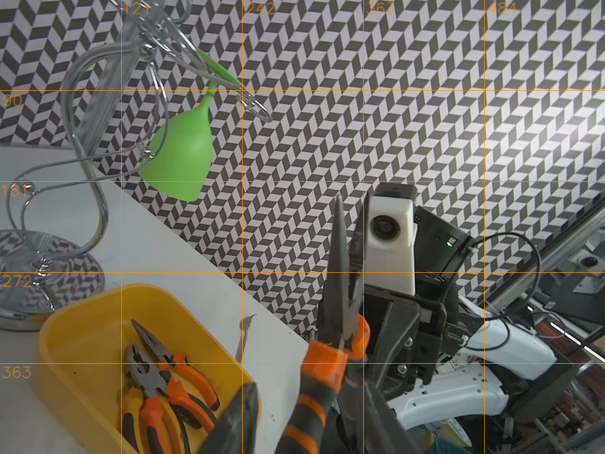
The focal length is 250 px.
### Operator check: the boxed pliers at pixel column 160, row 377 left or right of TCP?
left

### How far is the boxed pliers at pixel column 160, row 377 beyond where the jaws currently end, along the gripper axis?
about 15.4 cm

